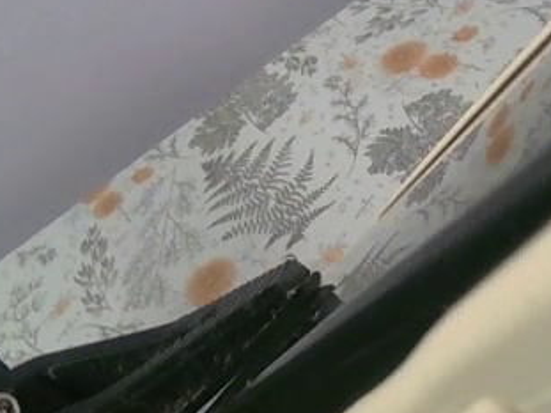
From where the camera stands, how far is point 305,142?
0.608 m

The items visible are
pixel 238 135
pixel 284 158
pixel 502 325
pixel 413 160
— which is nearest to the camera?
pixel 502 325

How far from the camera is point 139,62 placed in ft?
2.402

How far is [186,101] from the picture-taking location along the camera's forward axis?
768 mm

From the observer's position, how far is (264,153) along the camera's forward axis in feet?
2.053

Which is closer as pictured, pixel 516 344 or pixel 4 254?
pixel 516 344

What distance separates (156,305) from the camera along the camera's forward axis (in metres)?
0.571

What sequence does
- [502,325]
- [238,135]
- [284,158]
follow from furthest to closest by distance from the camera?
[238,135]
[284,158]
[502,325]

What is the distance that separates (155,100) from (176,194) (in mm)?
144

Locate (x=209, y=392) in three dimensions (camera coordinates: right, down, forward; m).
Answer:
(-0.009, 0.027, 0.114)

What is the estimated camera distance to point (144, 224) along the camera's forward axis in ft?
2.121

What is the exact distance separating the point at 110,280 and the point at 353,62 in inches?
10.46

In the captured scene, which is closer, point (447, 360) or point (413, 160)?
point (447, 360)

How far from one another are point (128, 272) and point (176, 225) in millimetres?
50

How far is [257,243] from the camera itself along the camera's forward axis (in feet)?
1.836

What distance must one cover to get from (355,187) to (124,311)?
0.194m

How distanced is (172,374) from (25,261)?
0.618 metres

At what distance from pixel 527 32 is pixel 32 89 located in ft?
1.425

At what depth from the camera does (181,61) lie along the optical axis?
29.32 inches

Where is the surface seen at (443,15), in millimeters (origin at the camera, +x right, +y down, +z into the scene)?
(144, -163, 628)

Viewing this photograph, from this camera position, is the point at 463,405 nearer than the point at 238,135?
Yes

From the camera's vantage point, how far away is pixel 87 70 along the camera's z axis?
0.719 m

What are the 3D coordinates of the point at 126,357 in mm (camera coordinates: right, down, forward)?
(-25, 26, 138)
